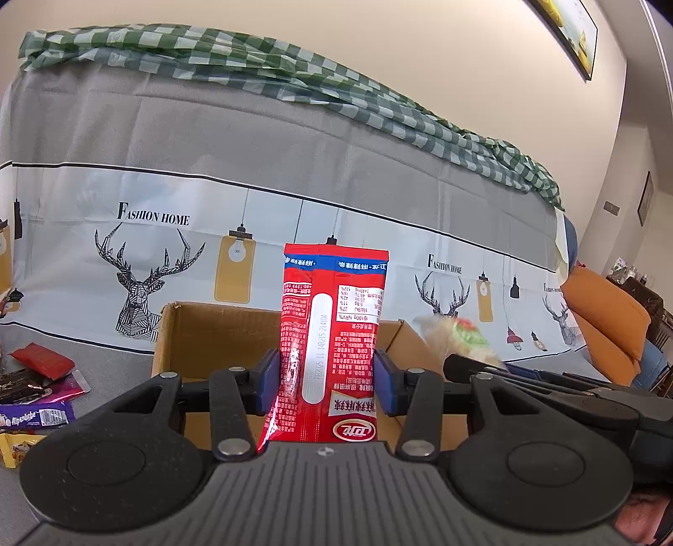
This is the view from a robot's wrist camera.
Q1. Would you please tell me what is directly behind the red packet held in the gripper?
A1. An open cardboard box

Q2. Give me the range from the camera to the point at (528, 148).
A2. About 94.7 centimetres.

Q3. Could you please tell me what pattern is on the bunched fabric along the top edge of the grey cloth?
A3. The bunched fabric has a green and white checked pattern.

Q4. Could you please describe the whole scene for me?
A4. A black gripper with blue pads is holding up a shiny red packet in front of an open cardboard box. Several colourful wrapped packets lie on the left, and a printed cloth with deer heads and hanging lamps is spread out behind. An orange-brown seat and a plain light wall can be seen in the background.

Q5. For this image, is the camera closer to the open brown cardboard box at (210, 331) or not, when compared with the deer-print sheet at (378, 168)? Reply YES or NO.
A5. YES

Q6. What is the distance between the camera and the point at (189, 403)?
A6. Approximately 8.7 centimetres.

Q7. How far does the point at (81, 232) lie from the point of view of this shot?
A7. 37.7 centimetres or so.

